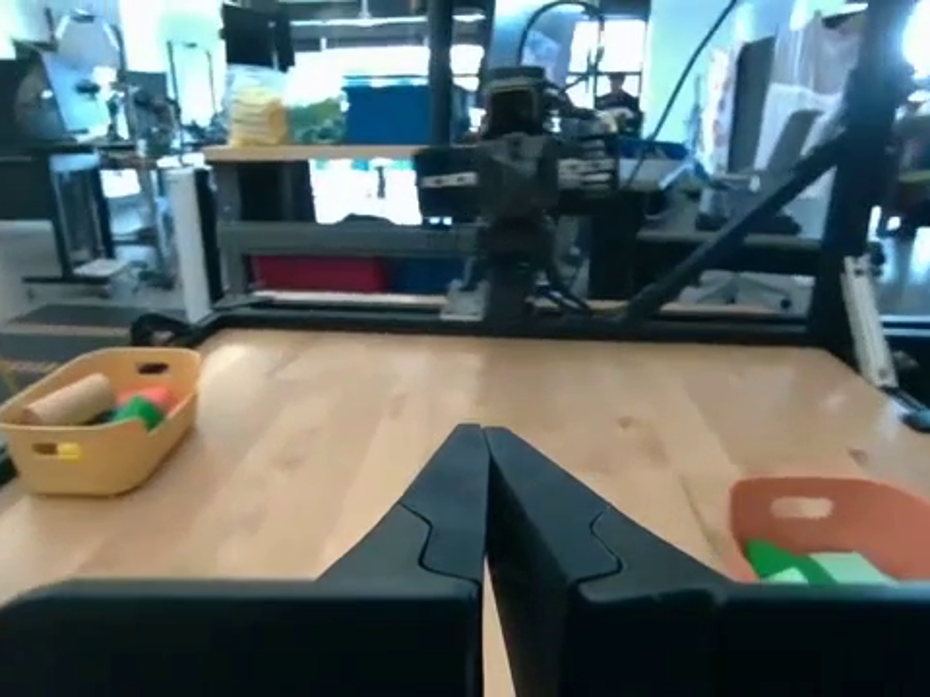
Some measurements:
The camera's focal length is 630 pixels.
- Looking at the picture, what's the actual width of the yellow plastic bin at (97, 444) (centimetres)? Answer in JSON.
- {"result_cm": 15.2}
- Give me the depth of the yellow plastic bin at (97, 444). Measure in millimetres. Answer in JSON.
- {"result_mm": 413}
